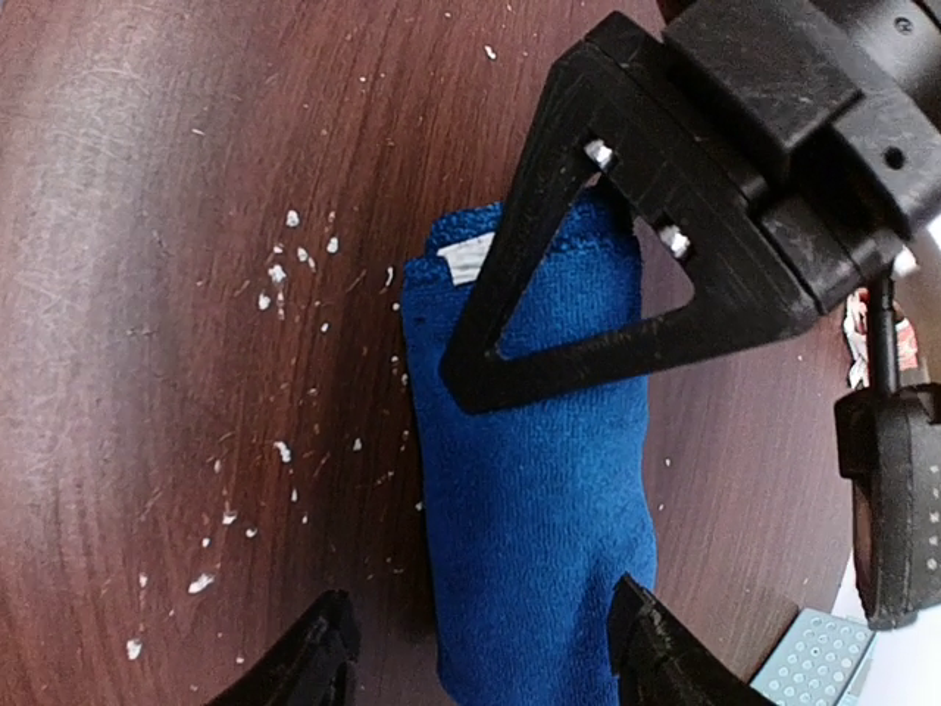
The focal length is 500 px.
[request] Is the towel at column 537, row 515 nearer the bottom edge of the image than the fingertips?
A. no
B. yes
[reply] A.
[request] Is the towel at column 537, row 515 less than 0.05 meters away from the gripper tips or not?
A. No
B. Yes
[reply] B.
